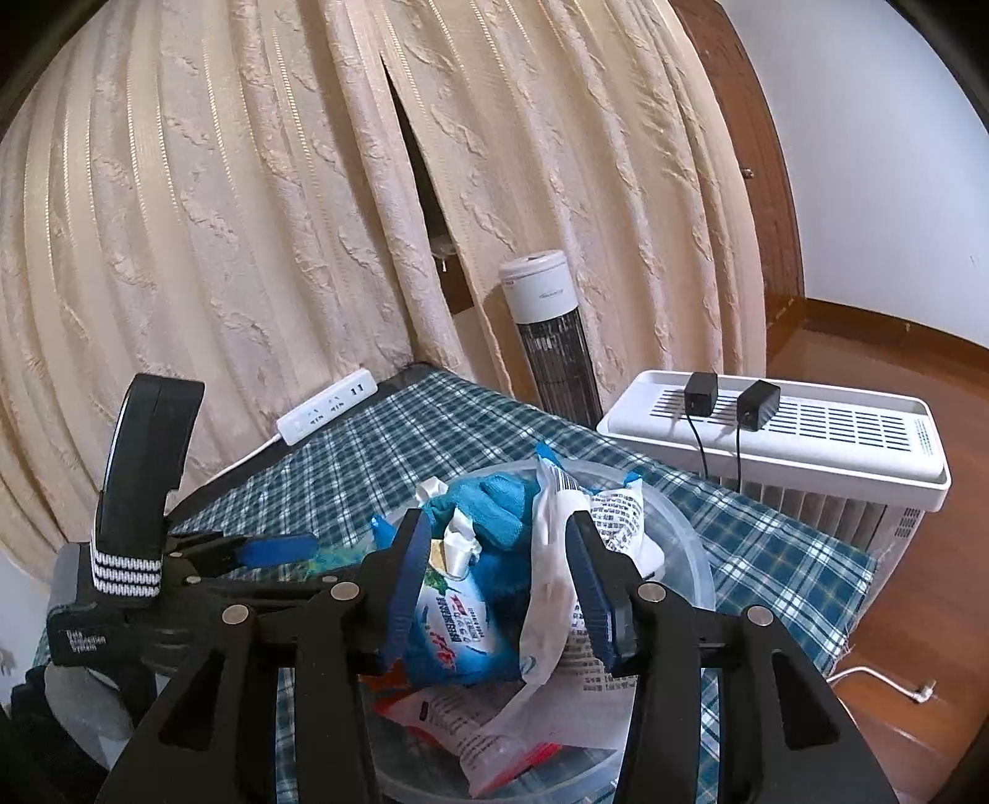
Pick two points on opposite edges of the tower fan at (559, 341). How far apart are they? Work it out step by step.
Physical span ≈ 10.8 cm
Edges: (526, 351), (584, 334)
Span in the image = √((584 - 526)² + (351 - 334)²) = 60 px
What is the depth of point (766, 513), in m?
0.187
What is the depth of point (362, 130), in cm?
43.6
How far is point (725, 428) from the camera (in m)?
0.444
